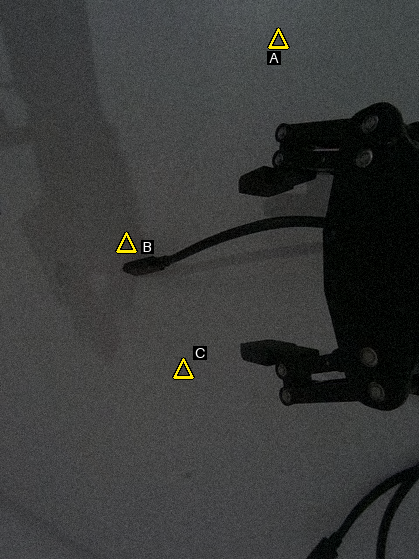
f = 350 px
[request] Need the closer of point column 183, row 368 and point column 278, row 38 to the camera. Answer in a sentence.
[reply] From the camera's viewpoint, the closer of point column 183, row 368 and point column 278, row 38 is point column 278, row 38.
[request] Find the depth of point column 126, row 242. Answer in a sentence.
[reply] The range from the camera to point column 126, row 242 is 25.5 cm.
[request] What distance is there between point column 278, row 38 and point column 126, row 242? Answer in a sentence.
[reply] Point column 126, row 242 lies at a distance from point column 278, row 38 of about 16.0 cm.
